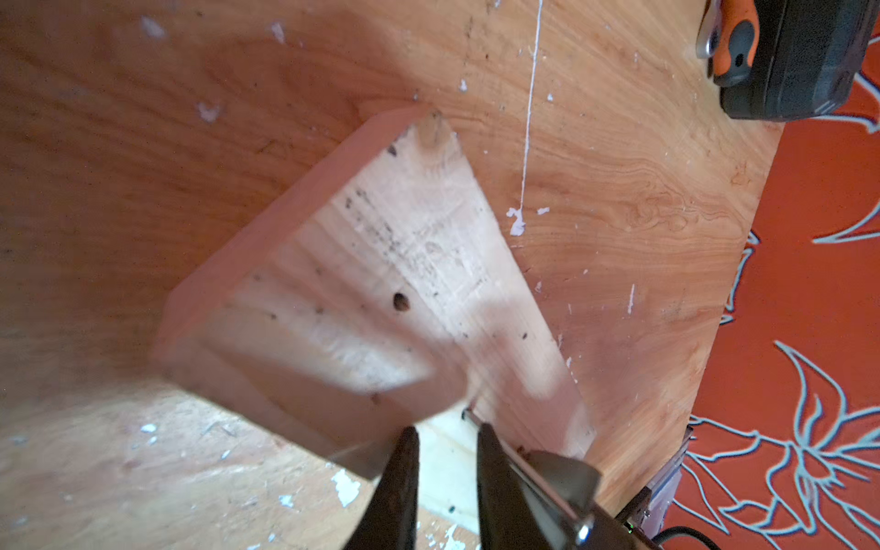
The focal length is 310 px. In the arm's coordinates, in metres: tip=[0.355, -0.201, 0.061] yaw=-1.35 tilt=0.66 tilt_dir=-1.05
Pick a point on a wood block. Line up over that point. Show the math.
Wood block: at (359, 319)
Spot straight below the gripper: (434, 427)
Gap right in the image: about -0.022 m
Gap up in the image: about 0.042 m
Image right, in the arm's axes = (cos(yaw), sin(yaw)) = (cos(-1.35), sin(-1.35)) = (0.219, -0.976)
Image up, in the arm's axes = (-sin(yaw), cos(yaw)) = (0.976, 0.219)
Move = gap right * image right + gap up * image up = -0.022 * (0.219, -0.976) + 0.042 * (0.976, 0.219) = (0.036, 0.031) m
Target = tip + move = (0.355, -0.201) + (0.036, 0.031) = (0.391, -0.170) m
Length of the move = sqrt(0.036^2 + 0.031^2) = 0.048 m
Lined up before the move (within 0.02 m)? 0.048 >= 0.02, so no
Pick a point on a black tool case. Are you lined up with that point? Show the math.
Black tool case: at (802, 25)
Spot straight below the gripper: (434, 427)
Gap right in the image: about 0.327 m
Gap up in the image: about 0.172 m
Image right, in the arm's axes = (cos(yaw), sin(yaw)) = (cos(-1.35), sin(-1.35)) = (0.219, -0.976)
Image up, in the arm's axes = (-sin(yaw), cos(yaw)) = (0.976, 0.219)
Move = gap right * image right + gap up * image up = 0.327 * (0.219, -0.976) + 0.172 * (0.976, 0.219) = (0.239, -0.281) m
Target = tip + move = (0.355, -0.201) + (0.239, -0.281) = (0.594, -0.482) m
Length of the move = sqrt(0.239^2 + (-0.281)^2) = 0.369 m
Lined up (within 0.02 m)? 0.369 >= 0.02, so no
